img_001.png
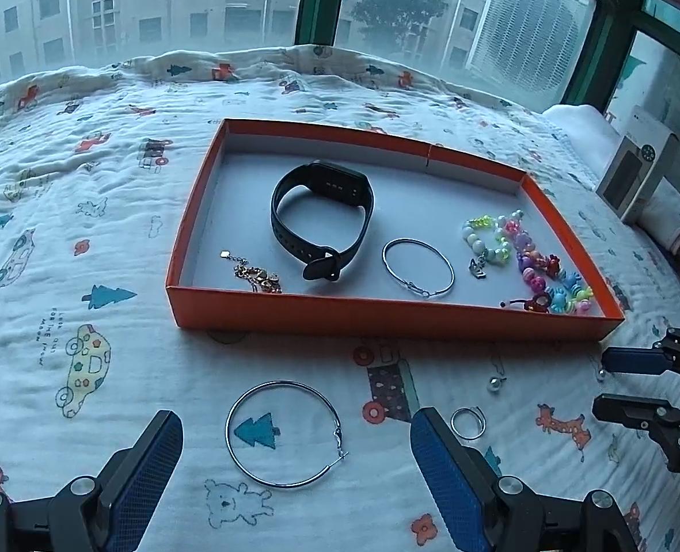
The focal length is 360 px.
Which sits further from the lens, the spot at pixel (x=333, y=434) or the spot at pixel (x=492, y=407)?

spot at pixel (x=492, y=407)

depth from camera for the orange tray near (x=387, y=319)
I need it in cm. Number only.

16.8

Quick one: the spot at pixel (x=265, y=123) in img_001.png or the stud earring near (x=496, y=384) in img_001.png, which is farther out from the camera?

spot at pixel (x=265, y=123) in img_001.png

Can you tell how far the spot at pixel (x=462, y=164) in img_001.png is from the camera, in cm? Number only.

31.5

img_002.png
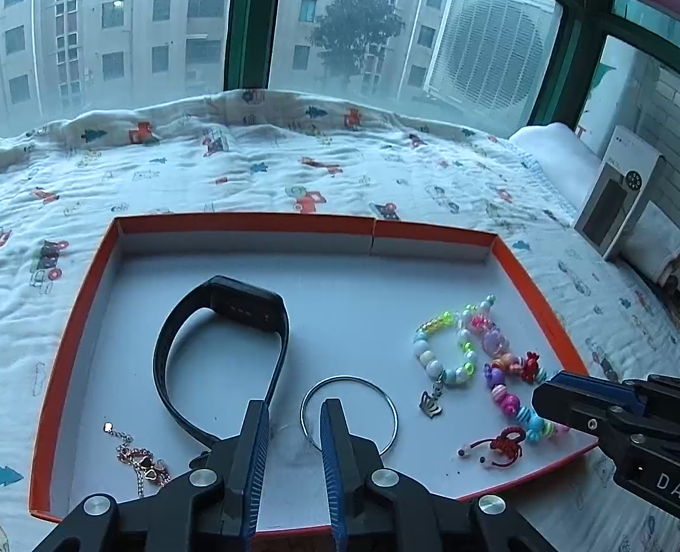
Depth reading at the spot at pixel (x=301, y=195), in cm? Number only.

31.5

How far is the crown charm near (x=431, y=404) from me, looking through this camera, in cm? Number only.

18.0

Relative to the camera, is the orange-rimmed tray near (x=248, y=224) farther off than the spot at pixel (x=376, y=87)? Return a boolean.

false

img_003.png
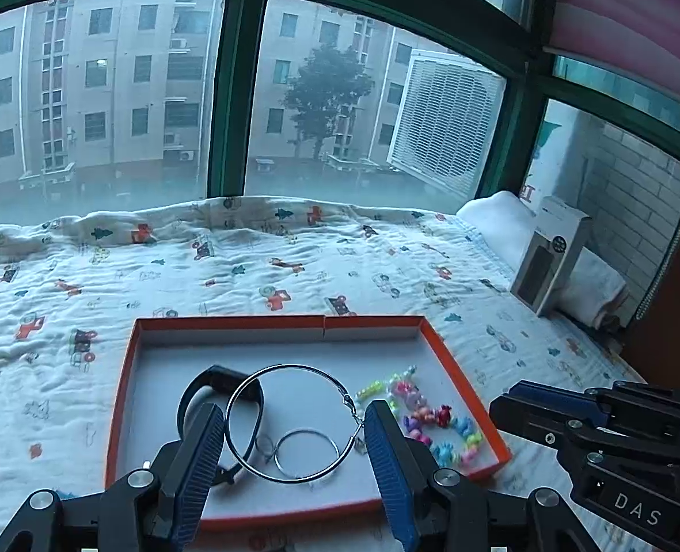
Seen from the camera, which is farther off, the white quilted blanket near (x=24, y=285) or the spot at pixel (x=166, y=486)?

white quilted blanket near (x=24, y=285)

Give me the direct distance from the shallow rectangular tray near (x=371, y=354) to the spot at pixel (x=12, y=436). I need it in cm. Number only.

35.2

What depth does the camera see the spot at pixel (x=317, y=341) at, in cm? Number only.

35.6

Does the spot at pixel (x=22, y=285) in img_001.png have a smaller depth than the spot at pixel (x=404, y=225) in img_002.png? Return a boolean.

true

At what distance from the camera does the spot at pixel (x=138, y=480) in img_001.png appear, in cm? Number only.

6.7

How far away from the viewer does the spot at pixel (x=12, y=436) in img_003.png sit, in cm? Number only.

16.9

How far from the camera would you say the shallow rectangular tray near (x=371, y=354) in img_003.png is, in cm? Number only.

35.8

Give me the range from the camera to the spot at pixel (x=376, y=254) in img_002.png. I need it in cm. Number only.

26.8

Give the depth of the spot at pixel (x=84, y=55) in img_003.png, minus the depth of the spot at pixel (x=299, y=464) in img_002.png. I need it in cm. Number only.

17.3

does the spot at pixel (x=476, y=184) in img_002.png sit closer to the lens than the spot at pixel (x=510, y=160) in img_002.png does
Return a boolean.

true

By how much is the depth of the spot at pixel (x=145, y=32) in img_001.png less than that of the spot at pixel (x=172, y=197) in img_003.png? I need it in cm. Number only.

13.7

